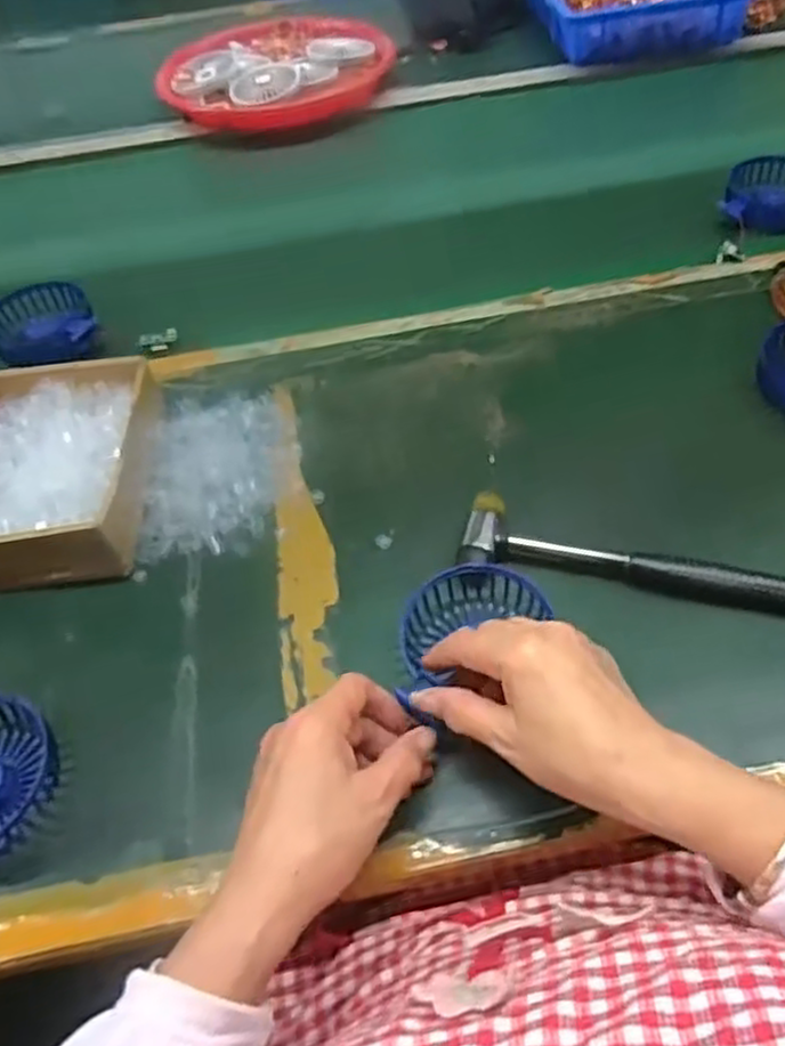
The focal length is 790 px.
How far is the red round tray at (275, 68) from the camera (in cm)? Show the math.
Edges: (158, 98), (397, 50)
Real size ~ 32.6 cm
Size in pixels = sqrt((397 - 158)**2 + (98 - 50)**2) = 244 px
Distance from the camera = focal length * real size / size in pixels = 790 * 32.6 / 244 = 105.5 cm
